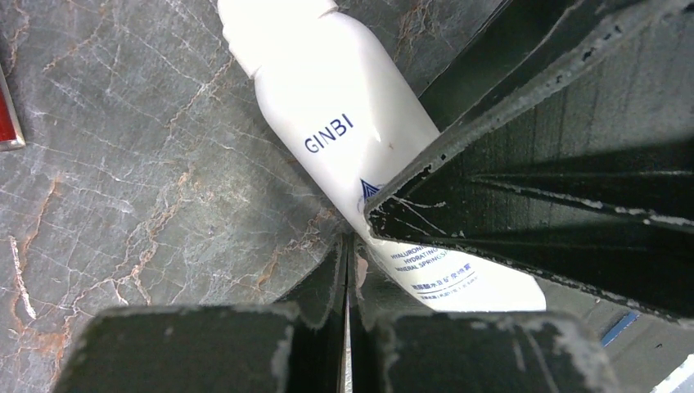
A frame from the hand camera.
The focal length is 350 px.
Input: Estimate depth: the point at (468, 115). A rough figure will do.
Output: 74 mm.
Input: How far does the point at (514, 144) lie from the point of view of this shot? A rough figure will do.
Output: 70 mm.
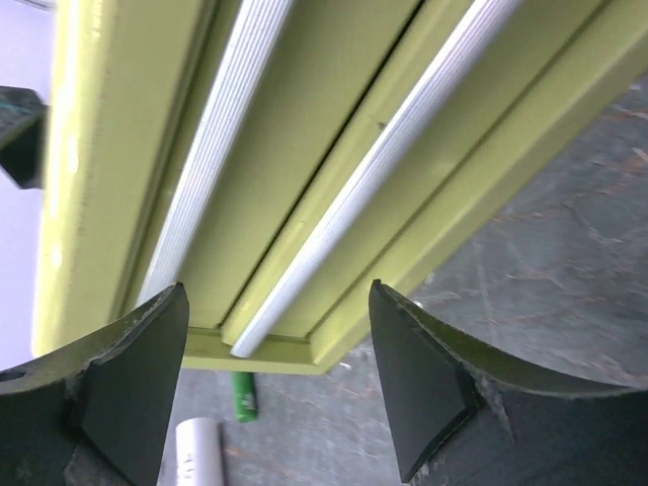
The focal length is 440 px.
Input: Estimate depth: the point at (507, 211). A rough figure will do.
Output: 199 mm.
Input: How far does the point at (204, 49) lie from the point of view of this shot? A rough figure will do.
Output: 123 mm.
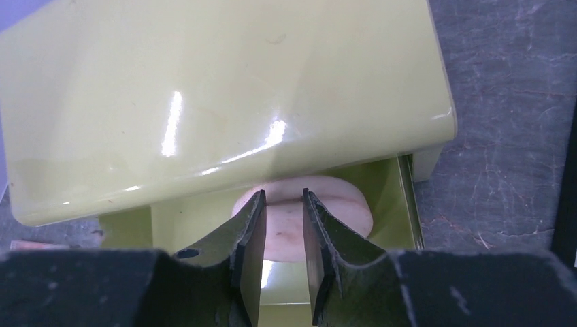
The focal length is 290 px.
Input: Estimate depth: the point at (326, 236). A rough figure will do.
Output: 87 mm.
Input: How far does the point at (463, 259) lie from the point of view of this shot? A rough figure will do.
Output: 33 mm.
